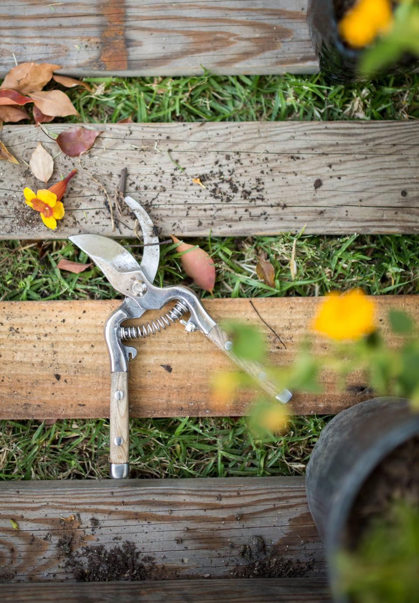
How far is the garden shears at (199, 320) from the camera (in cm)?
65.6
